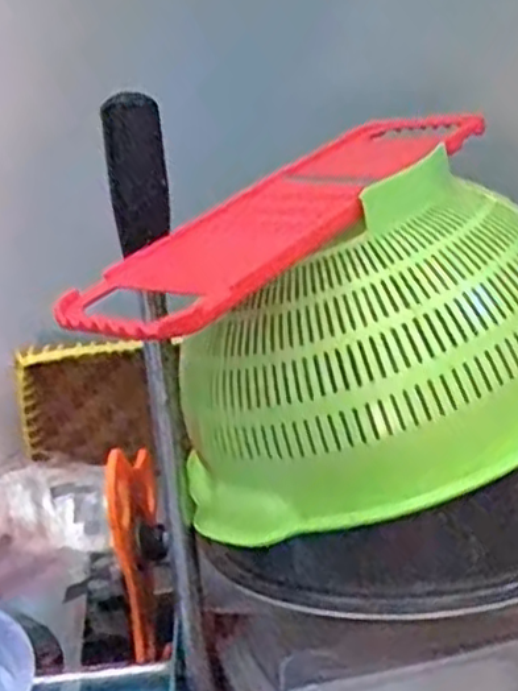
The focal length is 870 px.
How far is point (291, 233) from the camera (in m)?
0.412
